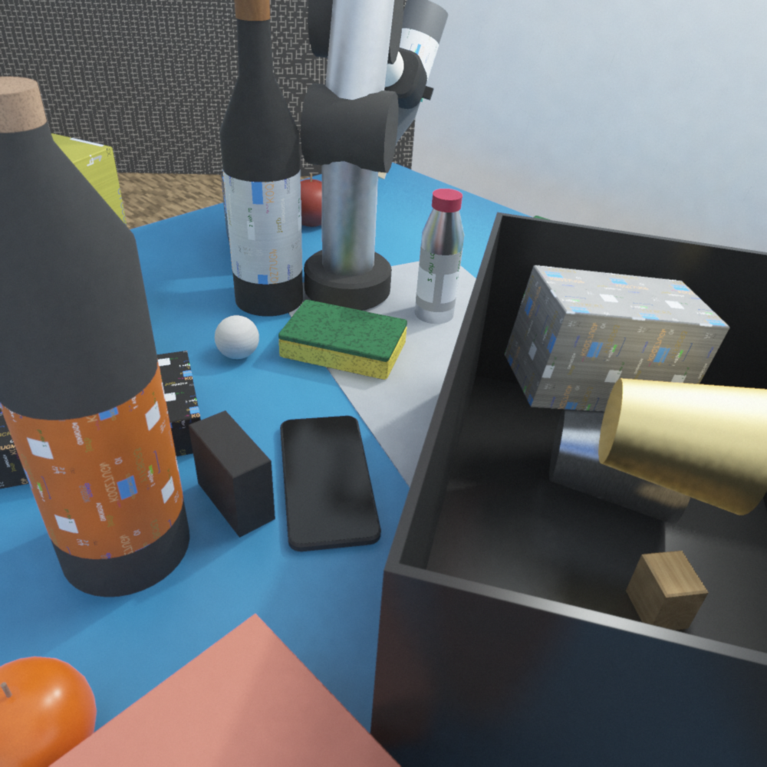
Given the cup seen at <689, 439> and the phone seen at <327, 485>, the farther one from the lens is the phone.
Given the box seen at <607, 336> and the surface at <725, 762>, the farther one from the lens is the box seen at <607, 336>.
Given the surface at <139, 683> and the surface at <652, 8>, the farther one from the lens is the surface at <652, 8>.
